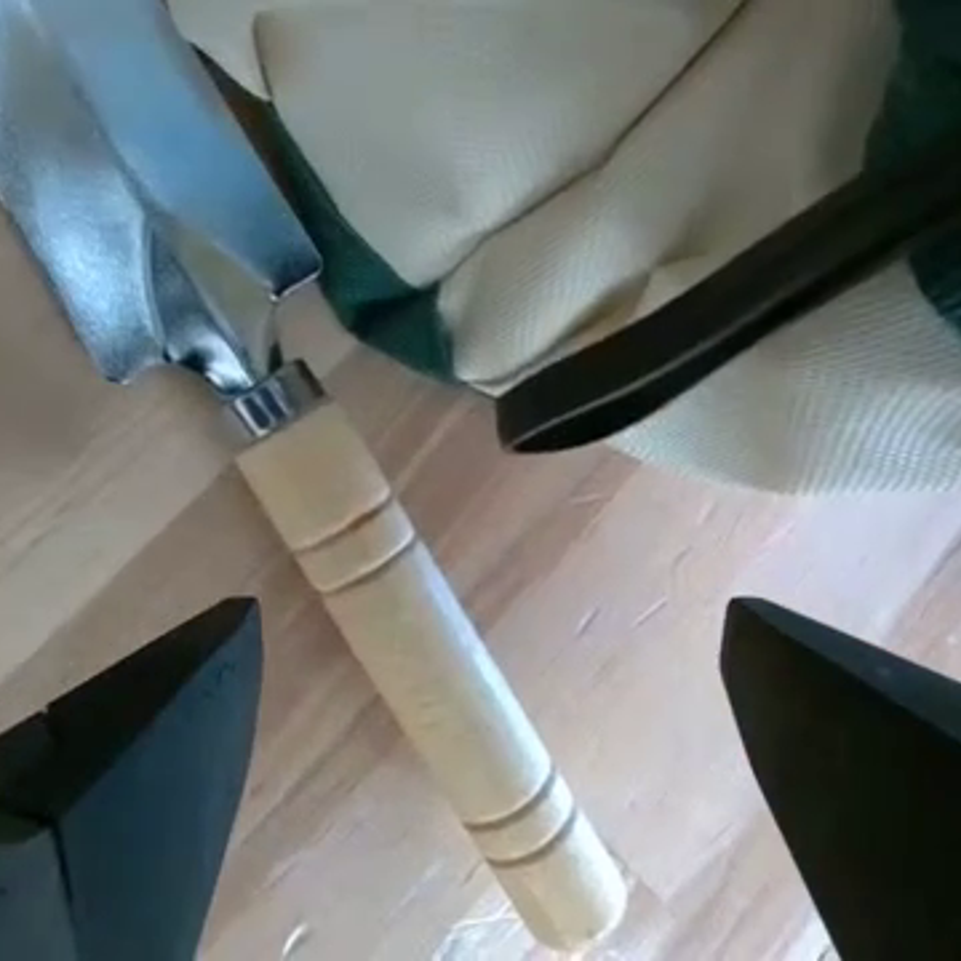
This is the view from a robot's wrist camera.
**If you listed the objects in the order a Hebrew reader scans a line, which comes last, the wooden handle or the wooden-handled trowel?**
The wooden-handled trowel

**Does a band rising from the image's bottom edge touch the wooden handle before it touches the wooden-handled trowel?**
Yes

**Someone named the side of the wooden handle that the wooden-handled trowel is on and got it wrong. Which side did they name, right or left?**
Right

